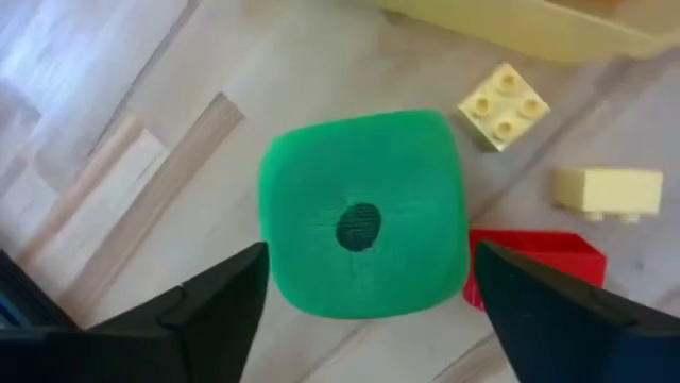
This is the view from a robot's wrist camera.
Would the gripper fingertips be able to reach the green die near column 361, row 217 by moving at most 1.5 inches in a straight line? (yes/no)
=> yes
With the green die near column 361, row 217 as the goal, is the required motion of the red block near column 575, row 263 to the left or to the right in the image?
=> left
